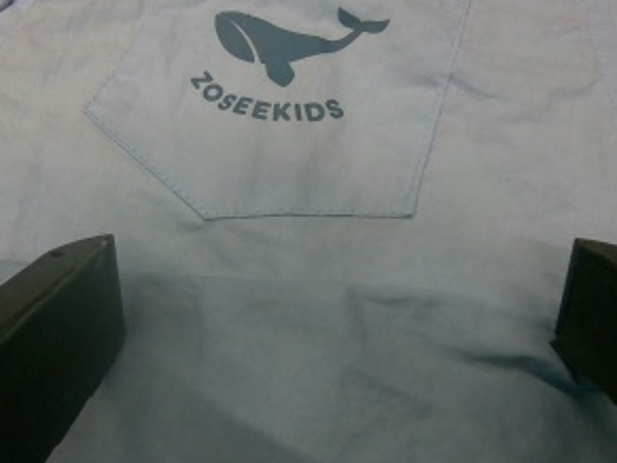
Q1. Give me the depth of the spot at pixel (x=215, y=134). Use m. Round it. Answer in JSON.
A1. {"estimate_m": 0.12}

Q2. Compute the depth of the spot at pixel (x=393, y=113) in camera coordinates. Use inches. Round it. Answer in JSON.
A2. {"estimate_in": 5}

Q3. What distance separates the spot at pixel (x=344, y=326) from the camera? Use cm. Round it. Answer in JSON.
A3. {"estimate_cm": 10}

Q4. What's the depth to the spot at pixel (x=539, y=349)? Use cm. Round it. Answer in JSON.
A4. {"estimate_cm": 10}

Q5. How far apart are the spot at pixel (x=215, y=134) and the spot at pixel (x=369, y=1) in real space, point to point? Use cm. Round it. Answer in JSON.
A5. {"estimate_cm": 6}

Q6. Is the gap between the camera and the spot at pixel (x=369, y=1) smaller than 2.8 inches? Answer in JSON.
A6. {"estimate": false}

